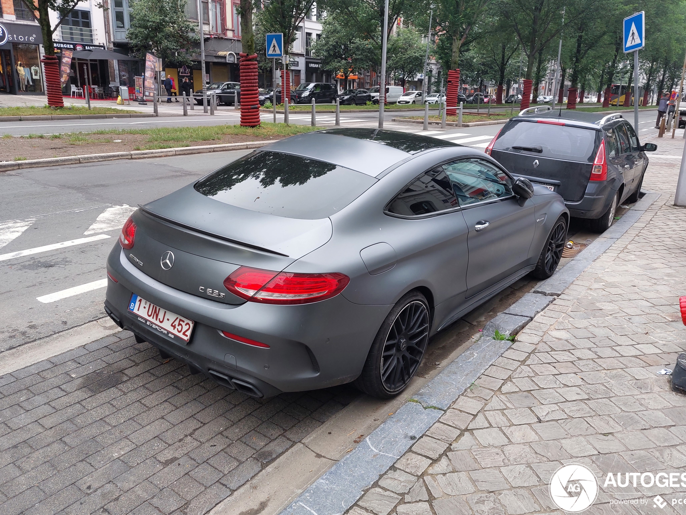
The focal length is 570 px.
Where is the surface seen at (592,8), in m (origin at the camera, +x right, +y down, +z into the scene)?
(15.05, -14.99, 34.06)

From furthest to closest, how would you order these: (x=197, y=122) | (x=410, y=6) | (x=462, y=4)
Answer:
(x=410, y=6) → (x=462, y=4) → (x=197, y=122)

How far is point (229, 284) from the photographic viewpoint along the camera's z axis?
115 inches

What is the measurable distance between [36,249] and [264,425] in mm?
4118

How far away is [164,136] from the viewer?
1521 centimetres

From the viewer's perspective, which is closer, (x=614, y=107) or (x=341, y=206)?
(x=341, y=206)

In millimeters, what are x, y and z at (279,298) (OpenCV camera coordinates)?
(-320, 207, 2834)

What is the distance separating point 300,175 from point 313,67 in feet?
189

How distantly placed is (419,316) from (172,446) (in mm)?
1648

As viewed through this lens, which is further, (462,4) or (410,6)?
(410,6)

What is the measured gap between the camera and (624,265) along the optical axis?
20.2 feet

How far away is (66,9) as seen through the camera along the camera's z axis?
21.0 metres

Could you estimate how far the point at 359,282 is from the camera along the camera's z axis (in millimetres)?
3041

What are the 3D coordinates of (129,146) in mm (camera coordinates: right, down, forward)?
(-5075, -2628, 13454)

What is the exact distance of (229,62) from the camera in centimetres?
4995

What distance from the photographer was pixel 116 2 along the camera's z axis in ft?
145

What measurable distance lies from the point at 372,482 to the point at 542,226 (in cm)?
342

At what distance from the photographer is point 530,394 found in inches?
138

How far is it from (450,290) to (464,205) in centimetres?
68

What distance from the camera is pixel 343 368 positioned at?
313 centimetres

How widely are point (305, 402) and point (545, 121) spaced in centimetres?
577

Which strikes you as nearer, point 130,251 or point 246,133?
point 130,251

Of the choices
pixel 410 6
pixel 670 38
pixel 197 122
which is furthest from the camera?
pixel 670 38
